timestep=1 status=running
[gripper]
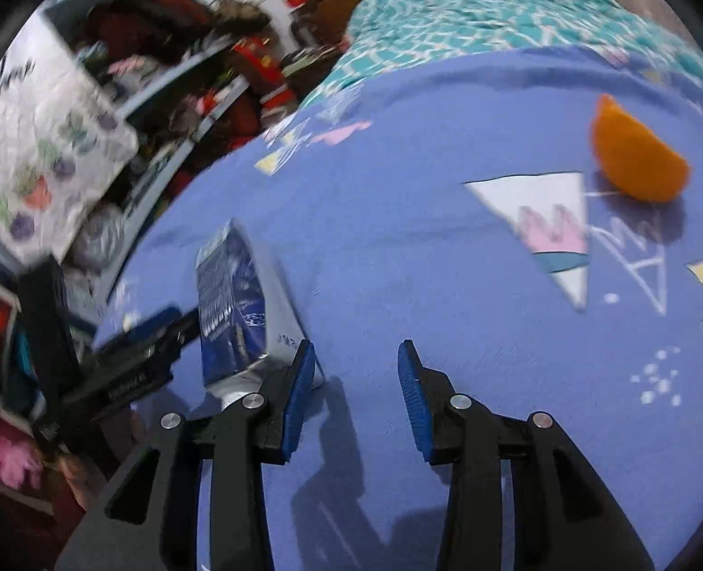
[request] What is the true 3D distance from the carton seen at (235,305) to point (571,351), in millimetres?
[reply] 166
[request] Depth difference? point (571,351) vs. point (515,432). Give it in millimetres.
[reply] 36
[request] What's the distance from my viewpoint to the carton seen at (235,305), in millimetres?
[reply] 134
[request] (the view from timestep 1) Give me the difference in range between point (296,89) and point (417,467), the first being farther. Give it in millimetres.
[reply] 1343
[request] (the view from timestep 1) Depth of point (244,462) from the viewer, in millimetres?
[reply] 52
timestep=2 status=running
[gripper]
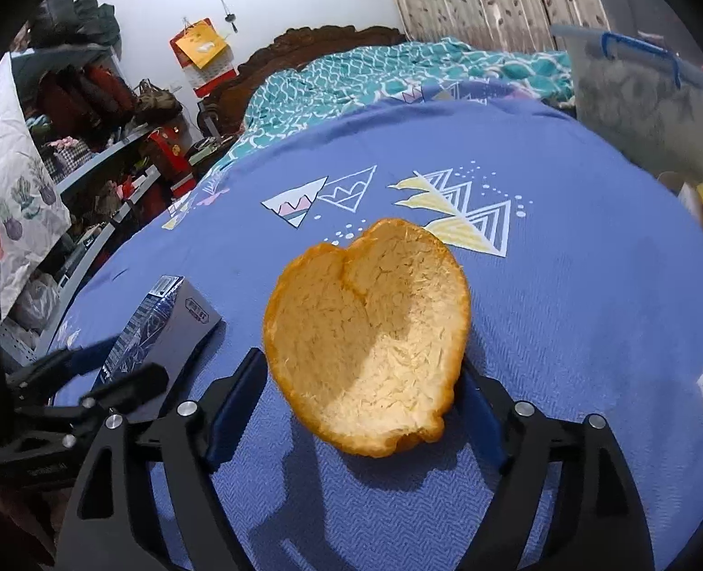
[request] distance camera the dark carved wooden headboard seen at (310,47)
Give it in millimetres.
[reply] 1543
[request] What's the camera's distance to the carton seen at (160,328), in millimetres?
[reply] 147
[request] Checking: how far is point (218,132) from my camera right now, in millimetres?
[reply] 1796
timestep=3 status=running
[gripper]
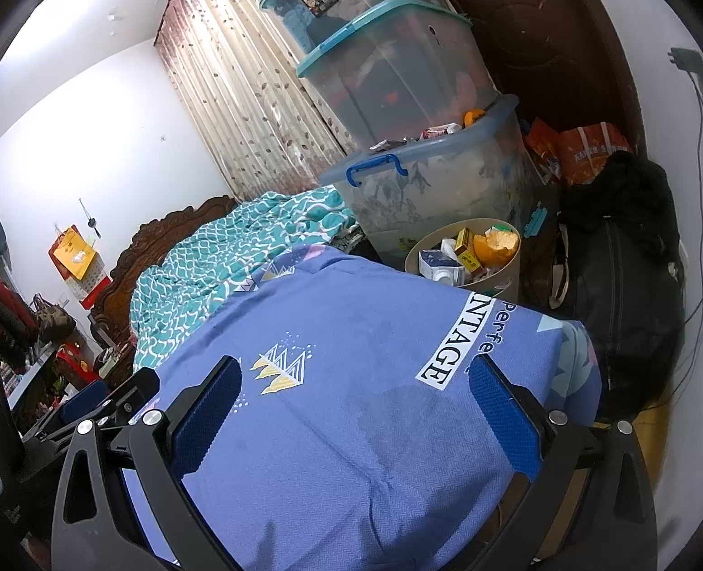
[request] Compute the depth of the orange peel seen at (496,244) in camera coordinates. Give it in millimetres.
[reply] 413
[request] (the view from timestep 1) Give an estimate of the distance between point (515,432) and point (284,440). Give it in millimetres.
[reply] 64
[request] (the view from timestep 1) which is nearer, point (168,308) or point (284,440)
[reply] point (284,440)
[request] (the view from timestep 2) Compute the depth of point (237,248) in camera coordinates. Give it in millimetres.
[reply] 269
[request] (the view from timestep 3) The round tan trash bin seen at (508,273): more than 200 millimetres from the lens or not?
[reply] Yes.
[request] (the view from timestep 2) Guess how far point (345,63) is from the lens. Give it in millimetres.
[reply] 1502
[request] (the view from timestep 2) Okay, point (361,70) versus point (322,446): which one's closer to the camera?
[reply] point (322,446)
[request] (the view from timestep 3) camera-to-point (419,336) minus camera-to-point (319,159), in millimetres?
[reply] -1238
